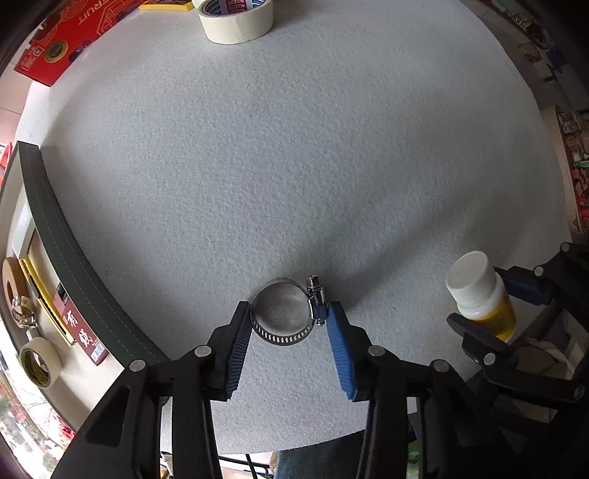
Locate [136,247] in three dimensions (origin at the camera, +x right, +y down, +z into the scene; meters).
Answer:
(-0.096, -0.002, 0.119)

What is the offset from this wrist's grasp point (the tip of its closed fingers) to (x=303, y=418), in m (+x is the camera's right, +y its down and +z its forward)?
(0.011, 0.088, 0.003)

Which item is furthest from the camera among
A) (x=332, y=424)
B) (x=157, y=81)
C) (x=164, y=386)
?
(x=332, y=424)

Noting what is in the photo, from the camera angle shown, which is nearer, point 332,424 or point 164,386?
point 164,386

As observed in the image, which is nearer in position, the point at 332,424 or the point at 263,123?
the point at 263,123

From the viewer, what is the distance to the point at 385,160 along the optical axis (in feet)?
0.39

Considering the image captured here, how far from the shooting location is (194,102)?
112 mm

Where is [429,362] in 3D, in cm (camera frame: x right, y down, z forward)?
(10.6, 8.4, 13.2)

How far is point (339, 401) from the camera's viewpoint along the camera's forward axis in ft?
0.43

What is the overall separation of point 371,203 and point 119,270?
0.540 feet

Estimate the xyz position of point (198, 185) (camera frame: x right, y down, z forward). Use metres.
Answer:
(-0.051, -0.037, 0.117)

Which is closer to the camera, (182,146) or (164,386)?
(164,386)

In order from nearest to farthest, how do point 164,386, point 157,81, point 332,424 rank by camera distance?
point 164,386, point 157,81, point 332,424

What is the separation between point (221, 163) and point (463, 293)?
0.15 metres

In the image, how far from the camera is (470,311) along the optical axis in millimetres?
94

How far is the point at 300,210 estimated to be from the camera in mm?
120

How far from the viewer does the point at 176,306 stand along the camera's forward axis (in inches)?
4.86

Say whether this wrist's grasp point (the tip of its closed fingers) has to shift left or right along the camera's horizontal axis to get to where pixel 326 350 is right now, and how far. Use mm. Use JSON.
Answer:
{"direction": "right", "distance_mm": 23}

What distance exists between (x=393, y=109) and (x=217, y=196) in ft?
0.41

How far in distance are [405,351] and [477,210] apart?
116 millimetres

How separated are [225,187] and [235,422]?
6.51 inches

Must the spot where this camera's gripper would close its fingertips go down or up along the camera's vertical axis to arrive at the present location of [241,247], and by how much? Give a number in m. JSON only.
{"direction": "up", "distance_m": 0.037}

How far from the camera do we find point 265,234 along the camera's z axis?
0.12 meters

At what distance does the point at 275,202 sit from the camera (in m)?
0.12

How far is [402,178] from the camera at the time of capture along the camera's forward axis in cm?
11.9

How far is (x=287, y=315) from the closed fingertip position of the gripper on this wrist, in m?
0.009

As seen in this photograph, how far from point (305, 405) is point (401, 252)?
121 mm
